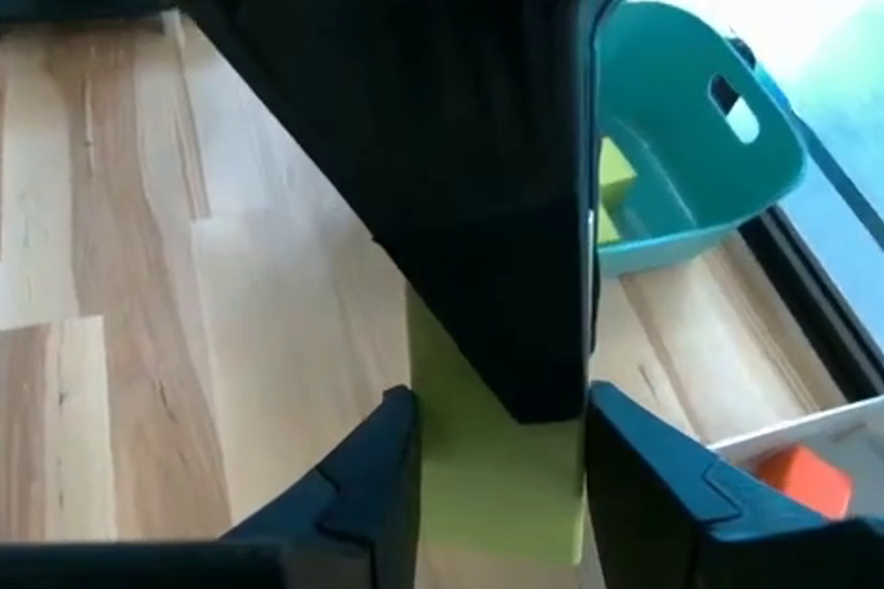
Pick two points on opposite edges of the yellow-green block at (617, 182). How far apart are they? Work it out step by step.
Physical size ≈ 3.3 cm
Edge pixels: (617, 148), (617, 207)
Apparent size = 207 − 148 = 59 px
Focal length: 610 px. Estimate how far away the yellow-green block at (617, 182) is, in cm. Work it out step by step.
Distance from the camera = focal length × physical size / apparent size = 610 × 3.3 / 59 = 34.1 cm
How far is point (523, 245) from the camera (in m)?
0.074
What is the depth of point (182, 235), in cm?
32.4
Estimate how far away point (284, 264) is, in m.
0.326
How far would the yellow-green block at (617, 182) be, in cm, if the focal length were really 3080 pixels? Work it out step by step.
Distance from the camera = focal length × physical size / apparent size = 3080 × 3.3 / 59 = 172.3 cm
